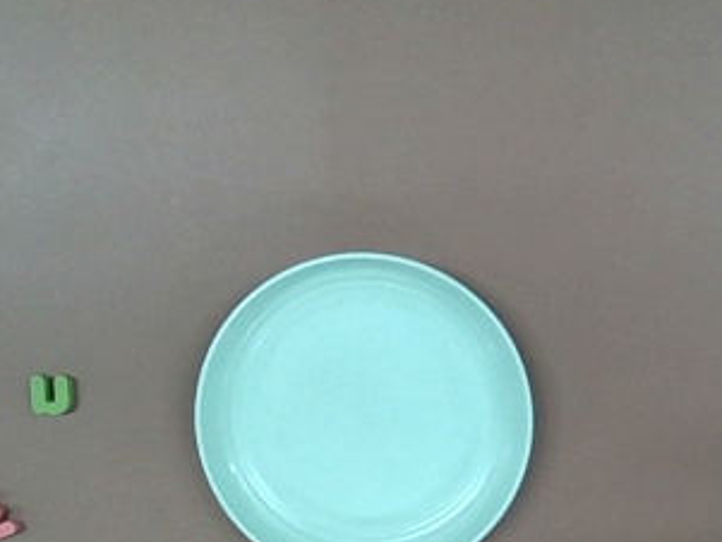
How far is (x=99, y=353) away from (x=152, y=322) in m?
0.04

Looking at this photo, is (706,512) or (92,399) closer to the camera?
(706,512)

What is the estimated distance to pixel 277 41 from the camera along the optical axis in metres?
0.57

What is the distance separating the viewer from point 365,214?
565 millimetres

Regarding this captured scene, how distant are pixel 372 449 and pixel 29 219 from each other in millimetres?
247

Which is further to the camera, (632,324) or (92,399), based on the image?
(92,399)

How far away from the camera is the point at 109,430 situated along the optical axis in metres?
0.59

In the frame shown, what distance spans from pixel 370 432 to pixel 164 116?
0.22m

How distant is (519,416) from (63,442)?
28.3cm

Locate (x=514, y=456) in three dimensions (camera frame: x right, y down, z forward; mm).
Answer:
(91, 111, 541)

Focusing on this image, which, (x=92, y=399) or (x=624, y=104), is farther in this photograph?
(x=92, y=399)

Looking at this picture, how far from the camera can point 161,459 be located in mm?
583

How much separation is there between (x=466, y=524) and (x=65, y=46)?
1.203 feet

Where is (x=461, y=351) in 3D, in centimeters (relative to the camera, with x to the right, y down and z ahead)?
(6.1, 4.9, 55.5)

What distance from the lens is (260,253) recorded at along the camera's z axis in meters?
0.57

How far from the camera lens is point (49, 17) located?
0.58 m

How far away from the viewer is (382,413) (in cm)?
56.4

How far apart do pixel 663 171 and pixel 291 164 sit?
0.721ft

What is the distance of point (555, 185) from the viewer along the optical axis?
1.810 feet

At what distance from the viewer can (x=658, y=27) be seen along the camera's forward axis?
21.35 inches

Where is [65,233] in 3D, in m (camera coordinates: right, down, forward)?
(-0.175, -0.020, 0.584)
